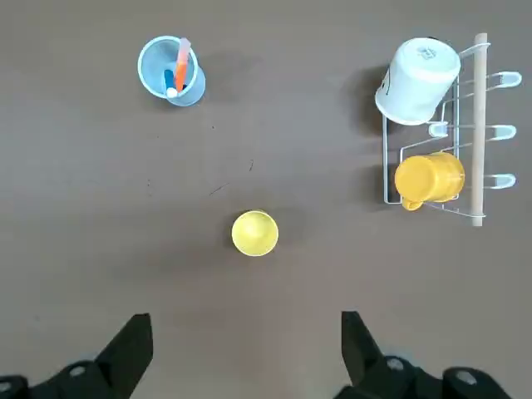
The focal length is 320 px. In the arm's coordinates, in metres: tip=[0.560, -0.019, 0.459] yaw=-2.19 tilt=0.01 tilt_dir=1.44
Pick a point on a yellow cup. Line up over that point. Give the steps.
Yellow cup: pixel (433, 178)
Where the gripper would land: (266, 200)
Gap right in the image ≈ 0.231 m
Gap up in the image ≈ 0.048 m
Image right, in the arm's axes = (cos(yaw), sin(yaw)) = (cos(-2.19), sin(-2.19)) = (-0.580, -0.814)
Image up, in the arm's axes = (-sin(yaw), cos(yaw)) = (0.814, -0.580)
Move = gap right × image right + gap up × image up = 0.231 × (-0.580, -0.814) + 0.048 × (0.814, -0.580) = (-0.095, -0.216) m
New position = tip + move = (0.560, -0.019) + (-0.095, -0.216) = (0.465, -0.235) m
Length of the move = √((-0.095)² + (-0.216)²) = 0.236 m
Lined up already (within 0.02 m)? 0.236 ≥ 0.02, so no
